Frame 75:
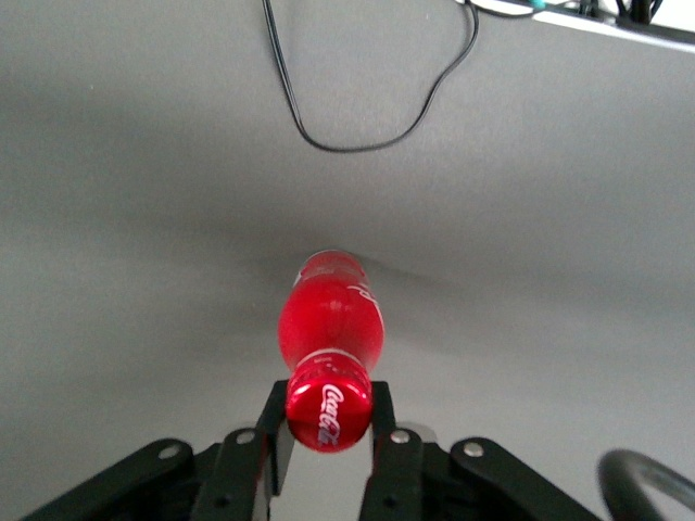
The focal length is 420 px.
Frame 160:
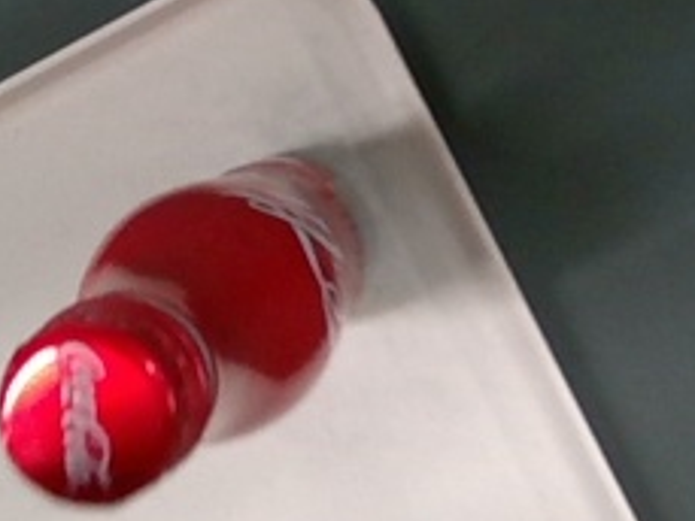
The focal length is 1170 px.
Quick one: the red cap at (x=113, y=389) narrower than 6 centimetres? Yes
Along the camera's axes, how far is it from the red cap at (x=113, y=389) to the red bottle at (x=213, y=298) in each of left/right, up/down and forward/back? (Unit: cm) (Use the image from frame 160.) Right: 1.0 centimetres, up: 0.8 centimetres, forward: 4.3 centimetres
